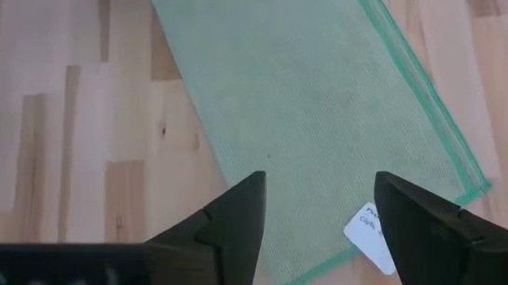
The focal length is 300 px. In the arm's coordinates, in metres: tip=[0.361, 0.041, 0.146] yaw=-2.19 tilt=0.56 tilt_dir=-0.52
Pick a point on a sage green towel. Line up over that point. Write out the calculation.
Sage green towel: pixel (322, 113)
Spot straight below the gripper: (315, 187)
Gap right in the picture ≈ 0.006 m
Gap up in the picture ≈ 0.067 m
Picture right, in the arm's axes = (cos(yaw), sin(yaw)) = (cos(-2.19), sin(-2.19)) = (-0.580, -0.814)
Picture up, in the arm's axes = (-sin(yaw), cos(yaw)) = (0.814, -0.580)
Move = gap right · picture right + gap up · picture up = 0.006 · (-0.580, -0.814) + 0.067 · (0.814, -0.580) = (0.051, -0.044) m
Target = tip + move = (0.361, 0.041) + (0.051, -0.044) = (0.412, -0.003) m
Distance to move = √(0.051² + (-0.044)²) = 0.067 m
Lined up before moving (within 0.02 m)? 0.067 ≥ 0.02, so no
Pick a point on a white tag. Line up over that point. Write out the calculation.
White tag: pixel (363, 235)
Spot straight below the gripper: (315, 187)
Gap right in the picture ≈ 0.039 m
Gap up in the picture ≈ -0.040 m
Picture right, in the arm's axes = (cos(yaw), sin(yaw)) = (cos(-2.19), sin(-2.19)) = (-0.580, -0.814)
Picture up, in the arm's axes = (-sin(yaw), cos(yaw)) = (0.814, -0.580)
Move = gap right · picture right + gap up · picture up = 0.039 · (-0.580, -0.814) + (-0.040) · (0.814, -0.580) = (-0.055, -0.009) m
Target = tip + move = (0.361, 0.041) + (-0.055, -0.009) = (0.306, 0.032) m
Distance to move = √((-0.055)² + (-0.009)²) = 0.056 m
Lined up before moving (within 0.02 m)? 0.056 ≥ 0.02, so no
